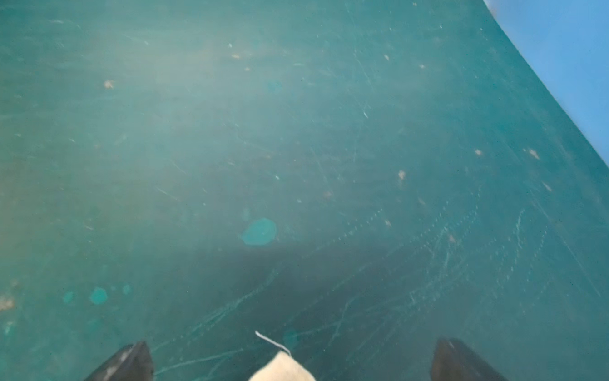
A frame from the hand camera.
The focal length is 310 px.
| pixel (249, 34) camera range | 10.9 inches |
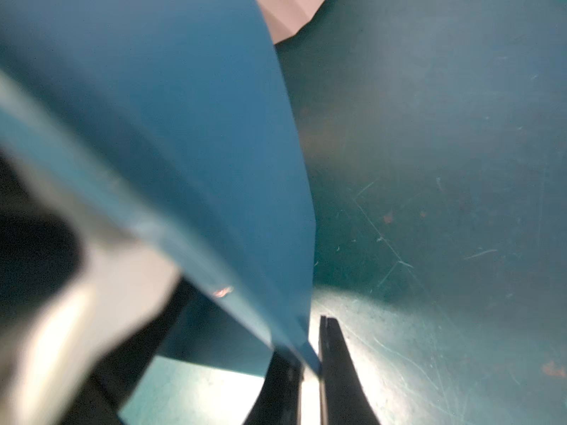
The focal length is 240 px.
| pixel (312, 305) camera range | 5.4 inches |
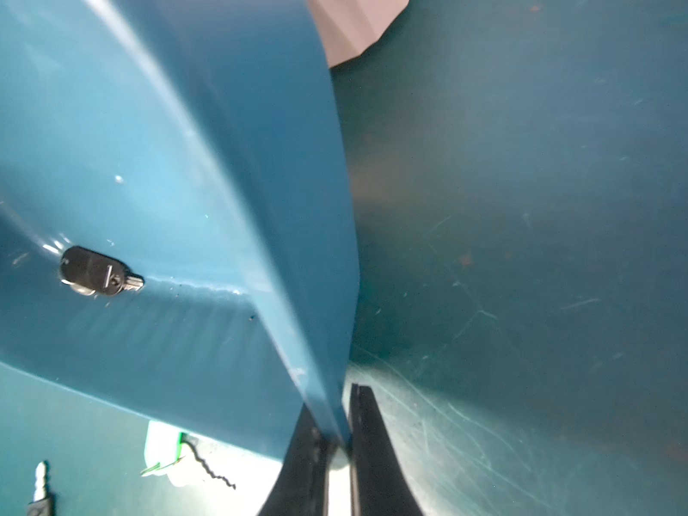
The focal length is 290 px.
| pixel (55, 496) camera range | 6.6 inches |
